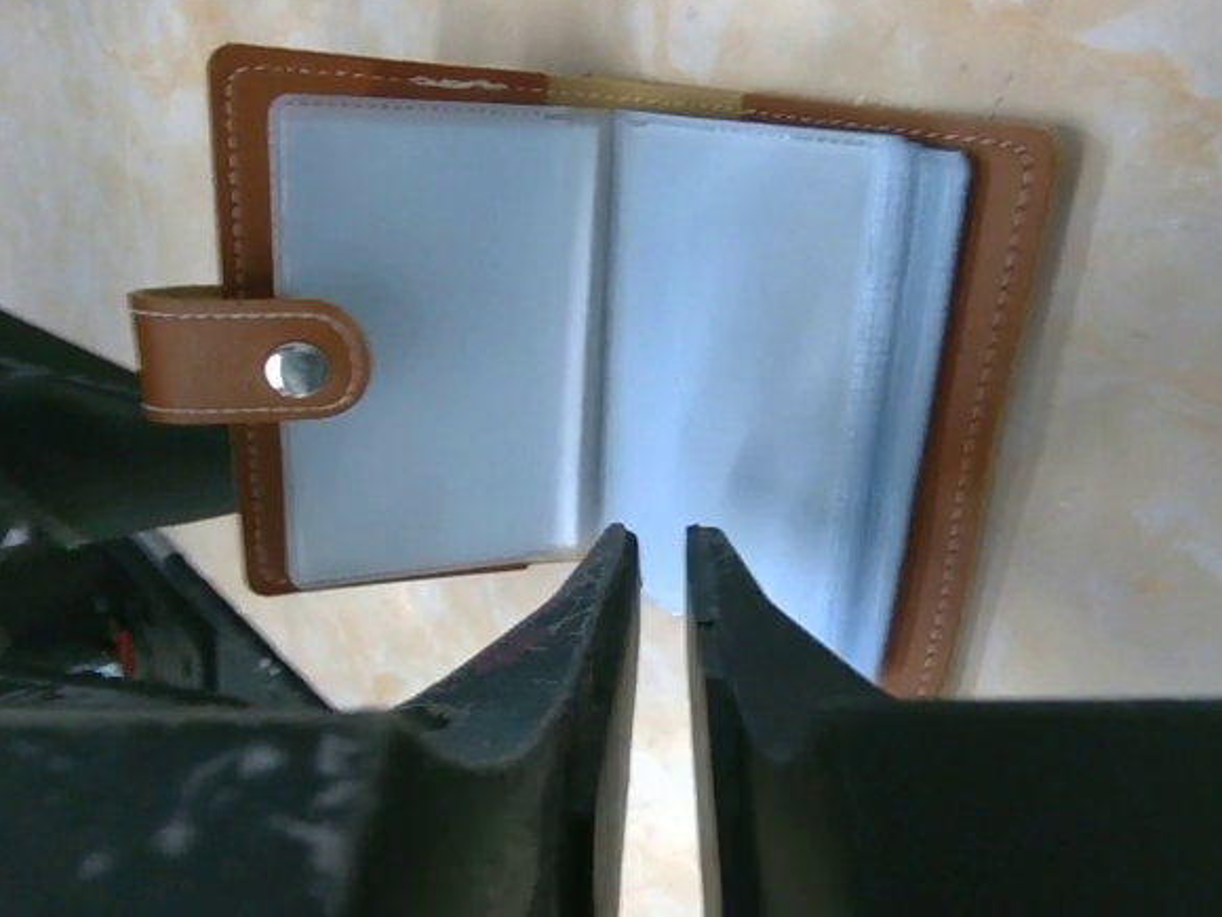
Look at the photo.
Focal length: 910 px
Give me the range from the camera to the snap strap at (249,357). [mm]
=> Relative to the camera, the snap strap at (249,357) sits at a depth of 152 mm.
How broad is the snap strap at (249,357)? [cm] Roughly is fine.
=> From the image, the width of the snap strap at (249,357) is estimated at 2 cm.
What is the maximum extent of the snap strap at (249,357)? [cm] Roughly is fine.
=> The longest measurement of the snap strap at (249,357) is around 4 cm.
